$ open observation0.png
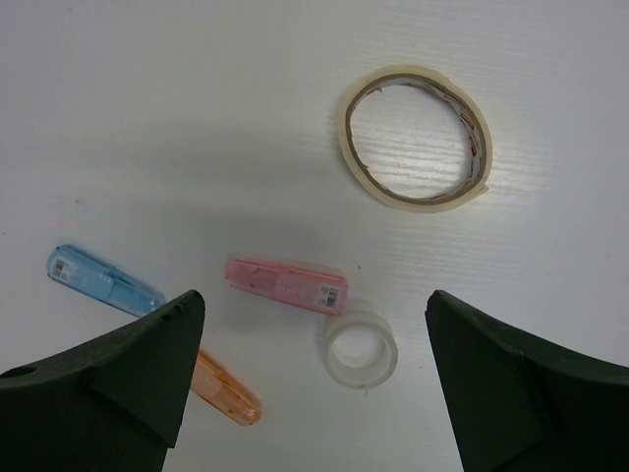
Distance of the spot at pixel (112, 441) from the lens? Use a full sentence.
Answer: The z-distance from the camera to the spot at pixel (112, 441) is 8.2 cm.
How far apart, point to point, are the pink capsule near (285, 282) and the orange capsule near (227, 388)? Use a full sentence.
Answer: The pink capsule near (285, 282) and the orange capsule near (227, 388) sit about 9.2 cm from each other.
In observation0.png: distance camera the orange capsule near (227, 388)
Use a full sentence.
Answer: The image puts the orange capsule near (227, 388) at a depth of 27.5 cm.
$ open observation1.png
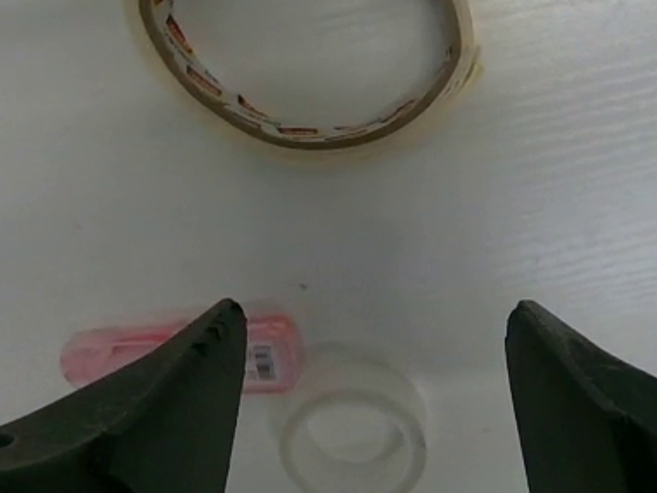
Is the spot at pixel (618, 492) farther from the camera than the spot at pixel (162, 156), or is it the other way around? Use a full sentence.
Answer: Between the spot at pixel (618, 492) and the spot at pixel (162, 156), the object deeper in the scene is the spot at pixel (162, 156).
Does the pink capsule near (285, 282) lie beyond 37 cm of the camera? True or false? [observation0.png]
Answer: False
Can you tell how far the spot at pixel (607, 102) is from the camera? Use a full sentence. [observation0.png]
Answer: In camera coordinates, the spot at pixel (607, 102) has a depth of 23.4 cm.
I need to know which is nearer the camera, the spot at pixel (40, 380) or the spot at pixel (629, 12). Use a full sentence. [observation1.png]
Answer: Between the spot at pixel (40, 380) and the spot at pixel (629, 12), the one closer to the camera is the spot at pixel (629, 12).
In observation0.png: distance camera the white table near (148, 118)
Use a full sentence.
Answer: The image puts the white table near (148, 118) at a depth of 25.2 cm.
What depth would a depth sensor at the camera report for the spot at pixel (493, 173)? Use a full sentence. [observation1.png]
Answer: The distance from the camera to the spot at pixel (493, 173) comes out to 21.1 cm.
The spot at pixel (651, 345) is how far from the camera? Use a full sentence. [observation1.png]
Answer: The spot at pixel (651, 345) is at a depth of 22.6 cm.
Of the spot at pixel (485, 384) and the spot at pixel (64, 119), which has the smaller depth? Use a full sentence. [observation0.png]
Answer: Looking at the spot at pixel (485, 384) and the spot at pixel (64, 119), the camera sits closer to the spot at pixel (485, 384).
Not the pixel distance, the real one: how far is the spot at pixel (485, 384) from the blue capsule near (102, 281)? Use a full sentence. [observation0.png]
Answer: The vector from the spot at pixel (485, 384) to the blue capsule near (102, 281) has a length of 25.2 cm.
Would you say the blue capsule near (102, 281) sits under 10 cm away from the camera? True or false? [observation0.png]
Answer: False
